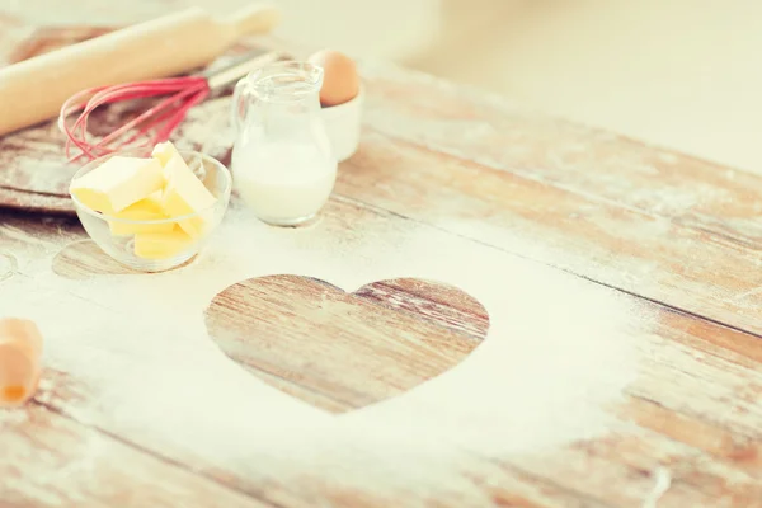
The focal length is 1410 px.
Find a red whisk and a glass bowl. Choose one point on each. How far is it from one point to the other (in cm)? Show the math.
Red whisk: at (155, 114), depth ≈ 107.8 cm
Glass bowl: at (158, 231), depth ≈ 89.1 cm
Difference in the image plane ≈ 9.7 cm
Depth difference = 107.8 − 89.1 = 18.7 cm
Total distance = √(difference in the image plane² + depth difference²) = √(9.7² + 18.7²) = 21.1 cm
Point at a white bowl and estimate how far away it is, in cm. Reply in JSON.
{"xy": [344, 126], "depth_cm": 102.9}
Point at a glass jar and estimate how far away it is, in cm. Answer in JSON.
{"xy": [282, 144], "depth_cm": 95.7}
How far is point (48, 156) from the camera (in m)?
1.012
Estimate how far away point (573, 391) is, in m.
0.836
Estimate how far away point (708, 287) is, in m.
0.928
